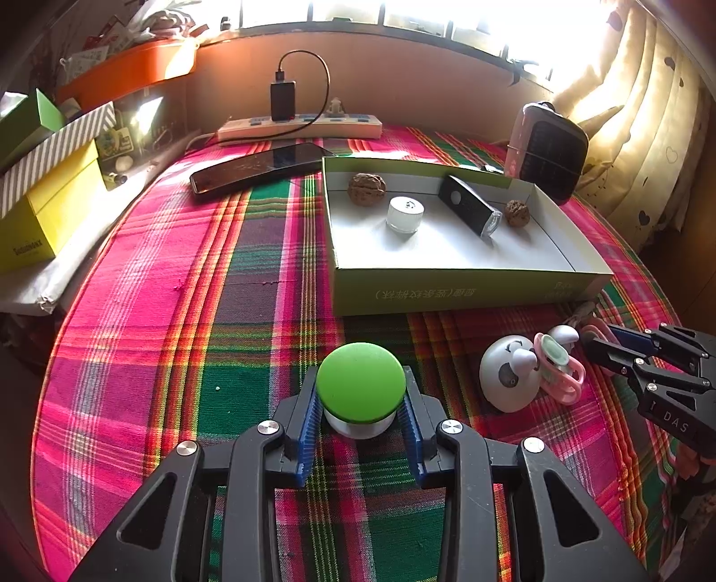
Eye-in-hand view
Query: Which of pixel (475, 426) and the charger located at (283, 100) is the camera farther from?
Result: The charger located at (283, 100).
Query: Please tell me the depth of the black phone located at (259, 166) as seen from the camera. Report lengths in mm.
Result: 251 mm.
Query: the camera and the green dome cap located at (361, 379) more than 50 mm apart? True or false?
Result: True.
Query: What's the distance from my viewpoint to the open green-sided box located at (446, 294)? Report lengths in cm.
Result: 14.8 cm.
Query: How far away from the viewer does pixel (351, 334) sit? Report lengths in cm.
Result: 14.8 cm.
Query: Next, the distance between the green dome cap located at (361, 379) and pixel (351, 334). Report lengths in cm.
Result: 5.0 cm.
